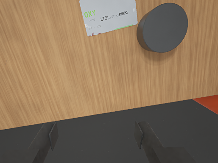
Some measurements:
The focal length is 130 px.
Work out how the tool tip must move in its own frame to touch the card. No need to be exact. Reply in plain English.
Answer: 2 cm to the right, 12 cm up and 14 cm forward in the hand's frame.
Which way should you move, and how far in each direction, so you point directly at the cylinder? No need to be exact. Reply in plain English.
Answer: Correction is 10 cm to the right and 10 cm up.
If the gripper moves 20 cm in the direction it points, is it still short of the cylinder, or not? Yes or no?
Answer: No
